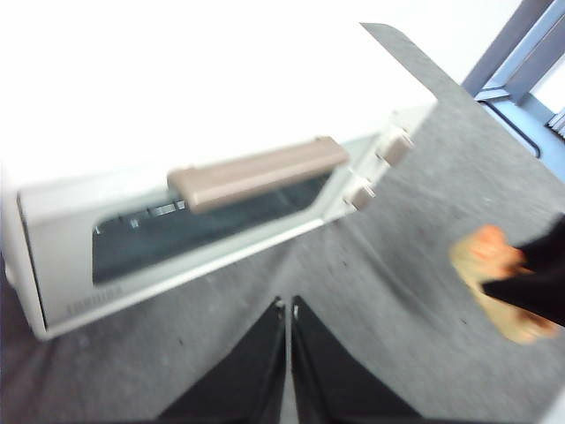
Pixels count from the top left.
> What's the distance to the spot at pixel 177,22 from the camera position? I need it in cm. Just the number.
30.7
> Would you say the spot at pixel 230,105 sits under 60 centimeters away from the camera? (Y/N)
Y
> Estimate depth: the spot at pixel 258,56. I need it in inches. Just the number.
12.5
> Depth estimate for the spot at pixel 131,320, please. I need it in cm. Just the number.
36.1
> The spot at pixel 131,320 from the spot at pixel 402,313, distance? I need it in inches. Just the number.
11.7
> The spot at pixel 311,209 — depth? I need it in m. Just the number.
0.445
